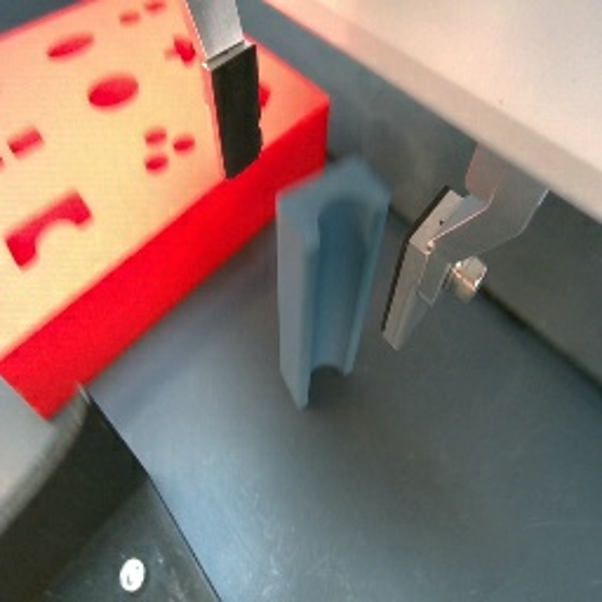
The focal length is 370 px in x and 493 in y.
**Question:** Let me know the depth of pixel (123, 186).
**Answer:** Estimated at 0.214 metres.

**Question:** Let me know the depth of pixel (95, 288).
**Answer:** Estimated at 0.186 metres.

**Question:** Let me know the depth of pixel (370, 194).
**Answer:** Estimated at 0.139 metres.

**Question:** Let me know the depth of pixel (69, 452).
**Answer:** Estimated at 0.132 metres.

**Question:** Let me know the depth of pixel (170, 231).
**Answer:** Estimated at 0.205 metres.

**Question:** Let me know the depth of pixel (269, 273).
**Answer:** Estimated at 0.250 metres.

